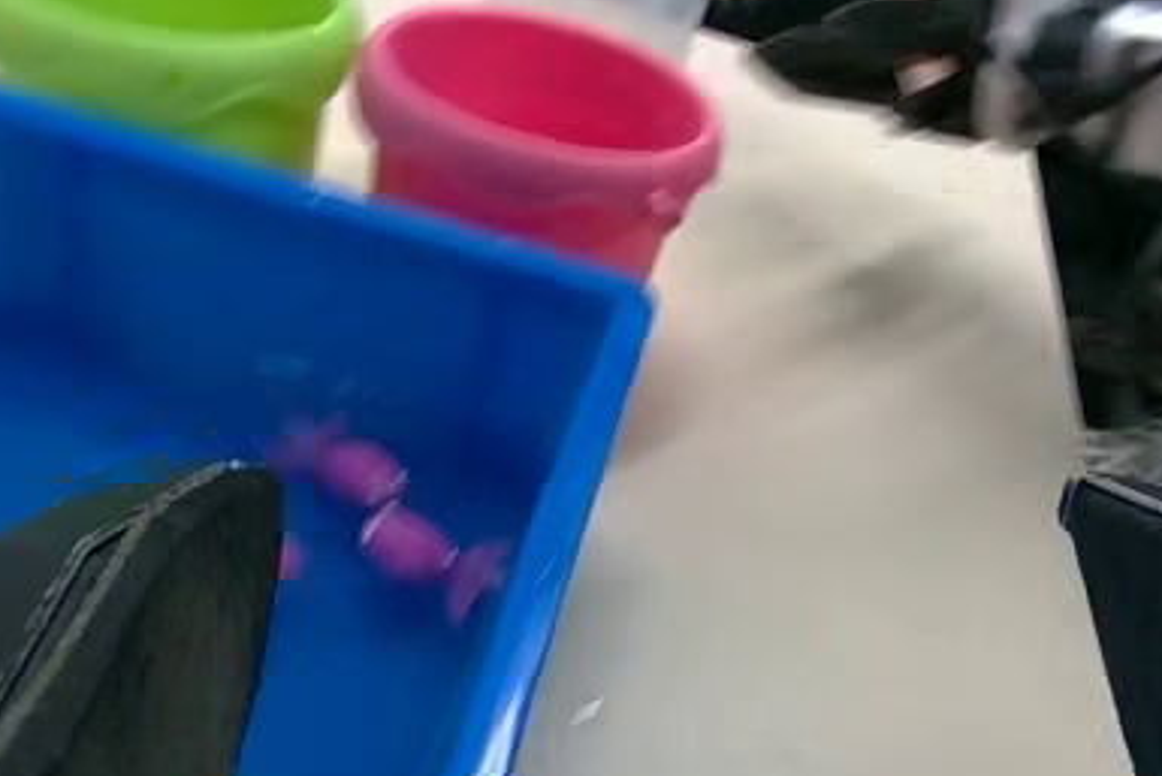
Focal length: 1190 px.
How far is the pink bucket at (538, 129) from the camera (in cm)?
33.9
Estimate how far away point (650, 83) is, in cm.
39.1
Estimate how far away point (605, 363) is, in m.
0.27
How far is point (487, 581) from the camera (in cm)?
29.0
